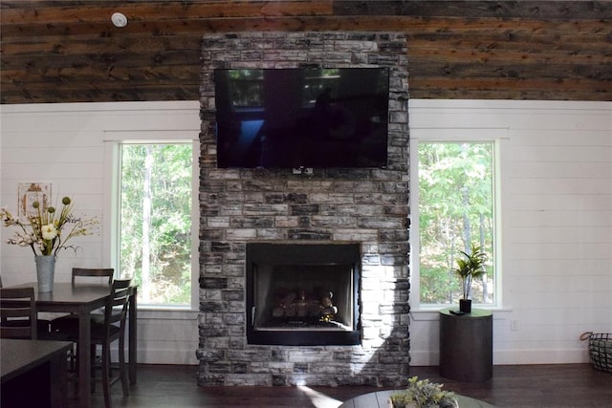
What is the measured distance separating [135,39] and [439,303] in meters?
3.95

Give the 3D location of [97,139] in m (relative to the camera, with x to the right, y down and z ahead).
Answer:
(-2.17, -0.67, 4.47)

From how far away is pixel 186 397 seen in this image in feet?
11.5

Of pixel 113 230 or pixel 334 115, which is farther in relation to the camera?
pixel 113 230

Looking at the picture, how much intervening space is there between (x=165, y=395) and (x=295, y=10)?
11.2ft

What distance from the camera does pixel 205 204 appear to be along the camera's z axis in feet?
12.7

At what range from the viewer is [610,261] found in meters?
4.41

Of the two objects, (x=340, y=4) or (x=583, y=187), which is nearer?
(x=340, y=4)

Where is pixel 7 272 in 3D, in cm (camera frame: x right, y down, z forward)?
(-315, 72, 452)

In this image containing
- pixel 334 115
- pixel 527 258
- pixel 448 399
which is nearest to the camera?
pixel 448 399

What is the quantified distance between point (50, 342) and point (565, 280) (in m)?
4.54

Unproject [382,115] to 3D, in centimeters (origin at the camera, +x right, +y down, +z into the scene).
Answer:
(66, -77, 371)

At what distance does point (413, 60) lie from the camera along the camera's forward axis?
4.11 m

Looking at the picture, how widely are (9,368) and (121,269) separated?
10.6 feet

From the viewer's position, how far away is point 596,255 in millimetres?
4406

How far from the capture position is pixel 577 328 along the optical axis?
438 cm

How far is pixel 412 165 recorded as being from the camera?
173 inches

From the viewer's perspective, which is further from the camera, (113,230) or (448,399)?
(113,230)

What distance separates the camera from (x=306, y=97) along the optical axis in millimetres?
3682

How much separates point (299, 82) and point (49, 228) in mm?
2321

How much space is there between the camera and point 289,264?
3.84 m

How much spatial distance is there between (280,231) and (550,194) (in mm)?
2820

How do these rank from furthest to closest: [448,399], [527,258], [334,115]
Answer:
[527,258] → [334,115] → [448,399]
